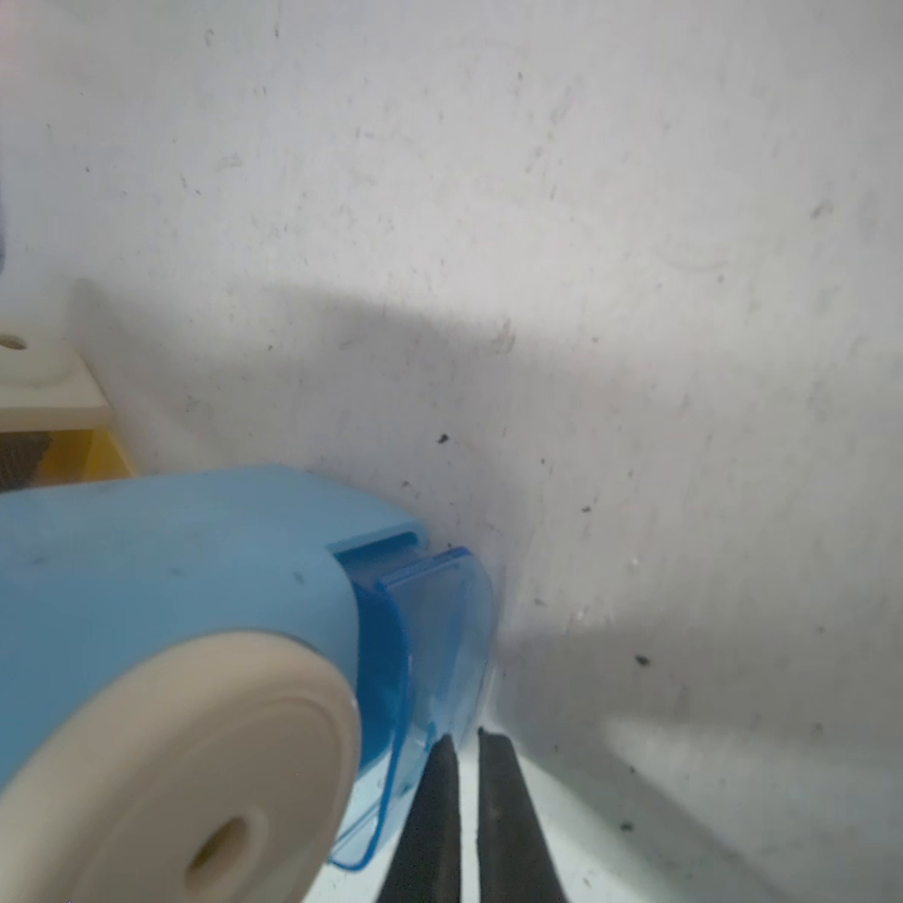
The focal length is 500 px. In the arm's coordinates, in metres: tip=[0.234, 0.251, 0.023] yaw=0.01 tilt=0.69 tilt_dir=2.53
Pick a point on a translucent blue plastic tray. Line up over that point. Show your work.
Translucent blue plastic tray: at (442, 625)
Where the gripper would land: (475, 724)
Gap right in the image ≈ -0.003 m
Gap up in the image ≈ 0.021 m
Image right, in the arm's axes = (cos(yaw), sin(yaw)) = (cos(0.01), sin(0.01)) = (1.000, 0.010)
Image up, in the arm's axes = (-sin(yaw), cos(yaw)) = (-0.010, 1.000)
Move = gap right * image right + gap up * image up = -0.003 * (1.000, 0.010) + 0.021 * (-0.010, 1.000) = (-0.003, 0.021) m
Goal = tip + move = (0.234, 0.251) + (-0.003, 0.021) = (0.231, 0.272) m
Distance to move = sqrt((-0.003)^2 + 0.021^2) = 0.021 m
Already lined up (within 0.02 m)? 0.021 >= 0.02, so no
